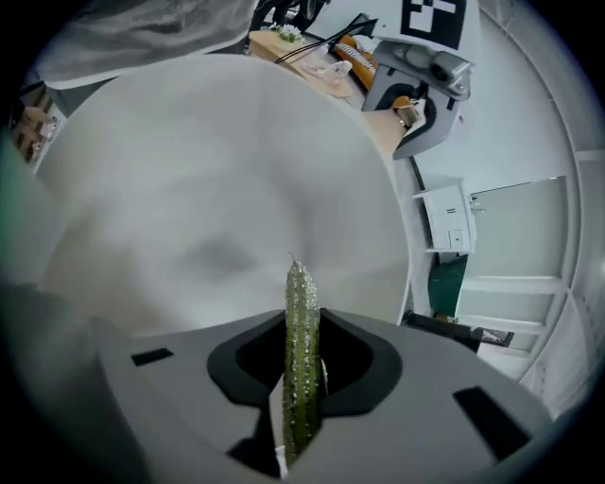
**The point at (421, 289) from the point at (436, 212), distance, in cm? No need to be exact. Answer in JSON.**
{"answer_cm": 129}

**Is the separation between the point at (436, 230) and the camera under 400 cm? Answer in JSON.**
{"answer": true}

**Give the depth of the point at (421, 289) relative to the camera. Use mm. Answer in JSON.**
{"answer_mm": 1973}

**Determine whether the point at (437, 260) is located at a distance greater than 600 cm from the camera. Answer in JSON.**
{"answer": false}

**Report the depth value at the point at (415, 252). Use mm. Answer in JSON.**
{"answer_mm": 1885}

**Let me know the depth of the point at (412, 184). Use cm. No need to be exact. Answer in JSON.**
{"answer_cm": 197}

